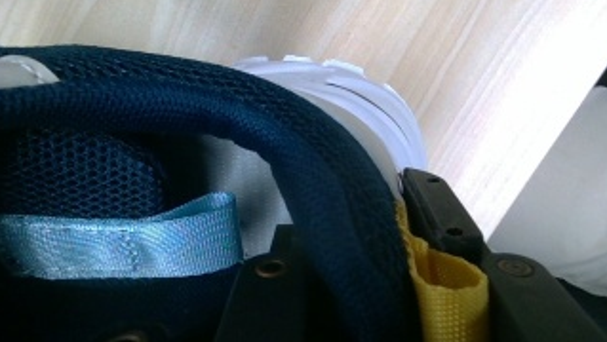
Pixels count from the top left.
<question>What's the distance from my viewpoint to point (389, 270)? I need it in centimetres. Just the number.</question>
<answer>7.2</answer>
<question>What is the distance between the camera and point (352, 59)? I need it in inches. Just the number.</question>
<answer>9.0</answer>
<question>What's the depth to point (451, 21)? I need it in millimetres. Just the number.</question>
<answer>225</answer>
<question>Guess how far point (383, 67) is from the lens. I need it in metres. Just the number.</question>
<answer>0.231</answer>
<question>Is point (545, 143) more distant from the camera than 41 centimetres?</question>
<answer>no</answer>
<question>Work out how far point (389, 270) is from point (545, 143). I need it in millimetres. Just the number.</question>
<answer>217</answer>
